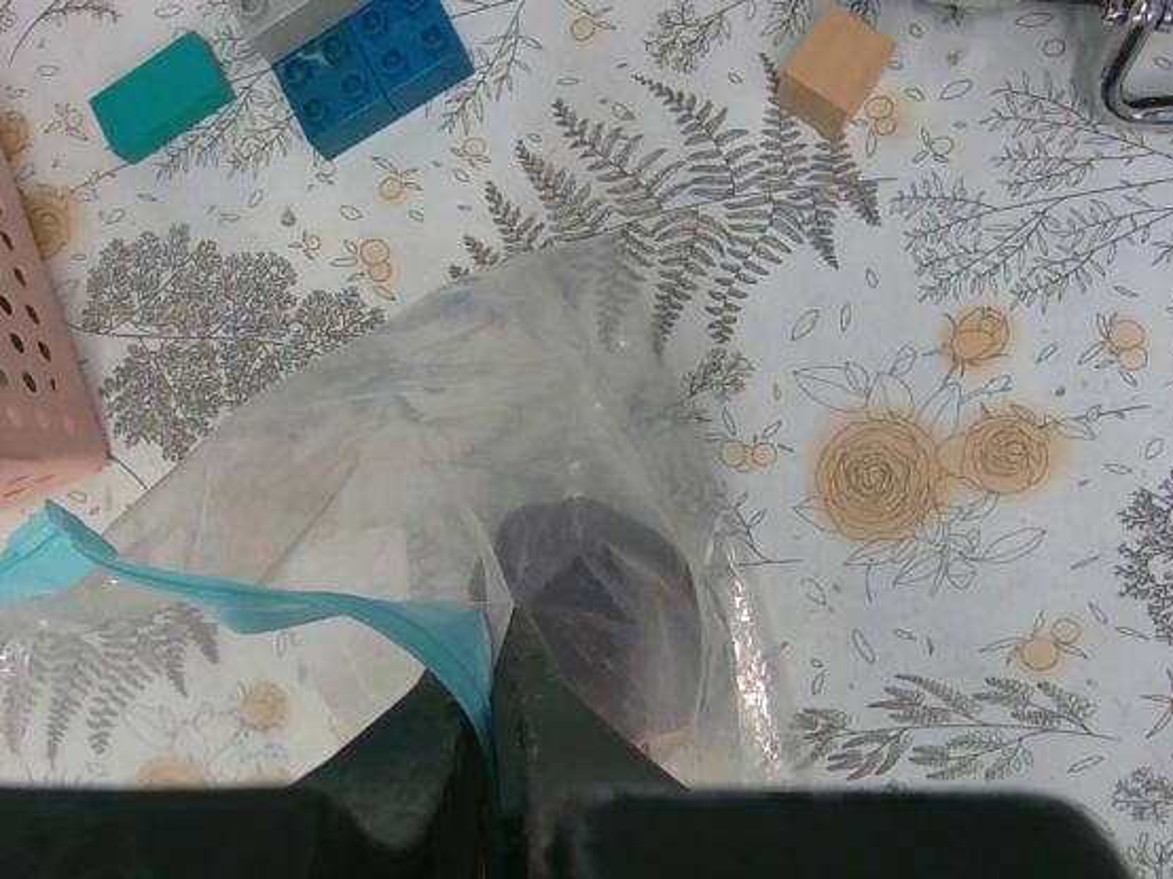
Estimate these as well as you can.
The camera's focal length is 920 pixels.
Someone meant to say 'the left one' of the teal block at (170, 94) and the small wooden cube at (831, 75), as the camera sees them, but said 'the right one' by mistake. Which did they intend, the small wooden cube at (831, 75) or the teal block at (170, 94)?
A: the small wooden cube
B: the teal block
B: the teal block

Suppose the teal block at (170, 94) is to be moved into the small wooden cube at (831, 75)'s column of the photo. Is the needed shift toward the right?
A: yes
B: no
A: yes

